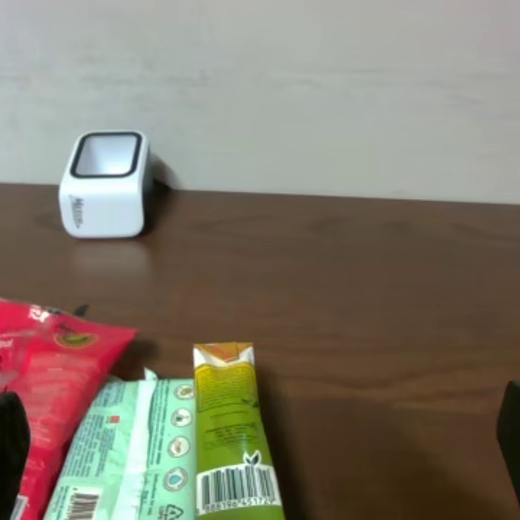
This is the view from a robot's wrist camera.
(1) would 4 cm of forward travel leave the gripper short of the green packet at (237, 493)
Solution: Yes
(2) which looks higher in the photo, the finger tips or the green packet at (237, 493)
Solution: The finger tips
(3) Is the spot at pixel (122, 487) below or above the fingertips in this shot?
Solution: Below
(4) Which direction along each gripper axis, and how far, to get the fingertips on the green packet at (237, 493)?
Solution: 0.7 cm left, 10.2 cm down and 6.7 cm forward
